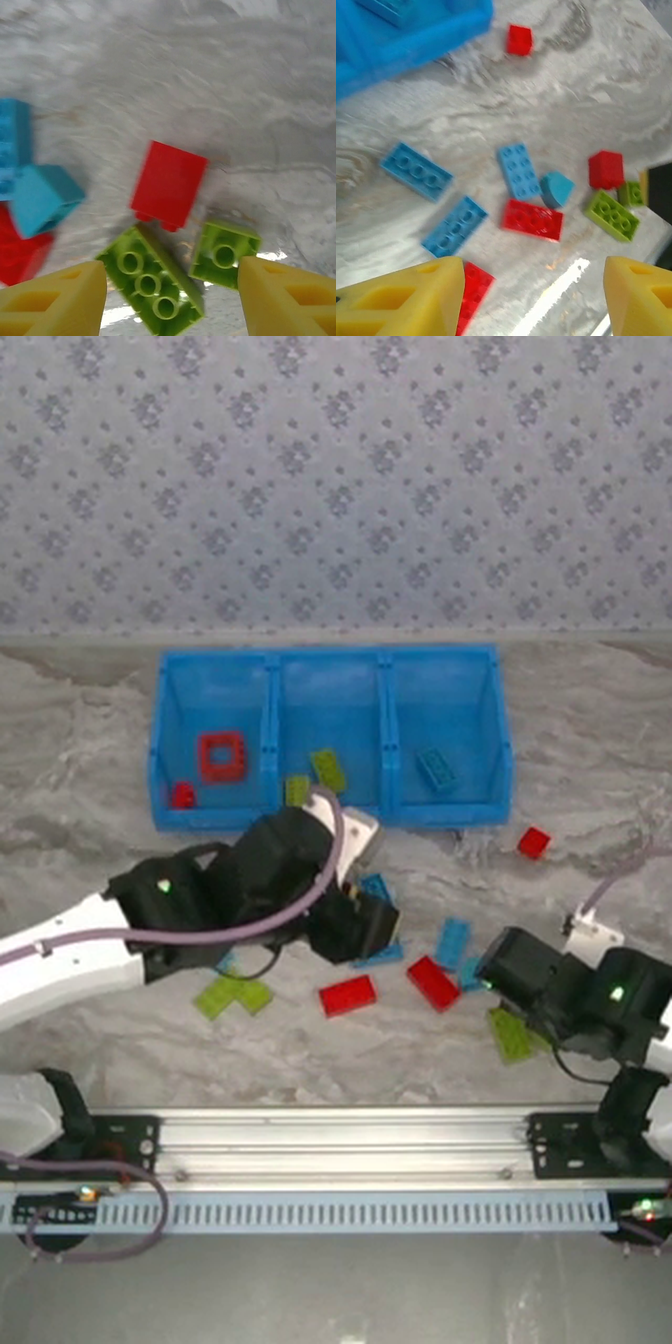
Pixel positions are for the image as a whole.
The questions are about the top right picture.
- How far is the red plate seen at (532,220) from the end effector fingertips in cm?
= 20.4
